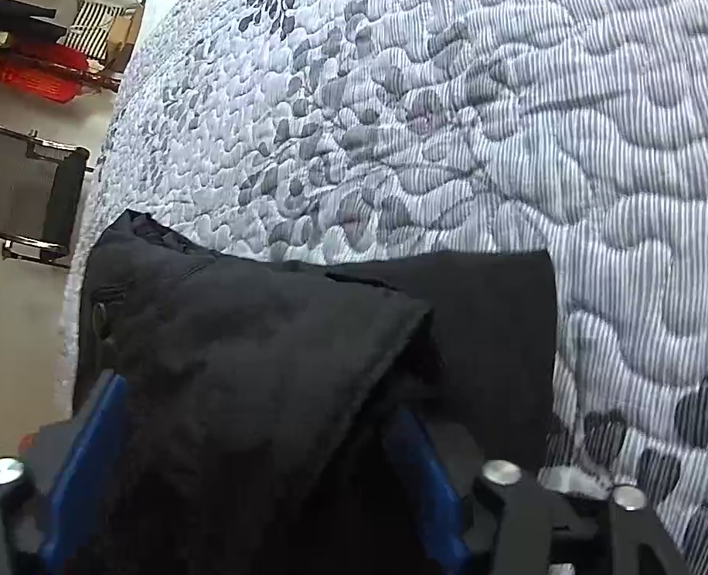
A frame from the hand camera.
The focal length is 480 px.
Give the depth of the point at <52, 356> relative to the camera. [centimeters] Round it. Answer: About 203 centimeters.
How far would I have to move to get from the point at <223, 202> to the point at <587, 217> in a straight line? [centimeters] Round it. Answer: About 28 centimeters.
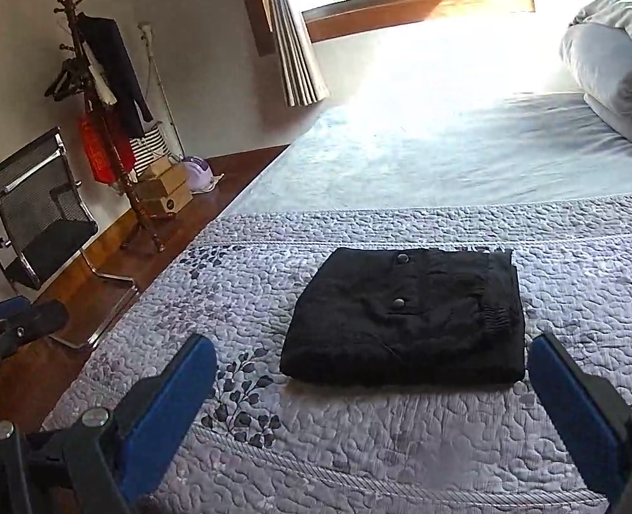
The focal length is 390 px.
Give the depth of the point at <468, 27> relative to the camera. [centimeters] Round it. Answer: About 167 centimeters.
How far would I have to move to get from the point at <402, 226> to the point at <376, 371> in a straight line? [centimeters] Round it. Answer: About 42 centimeters.
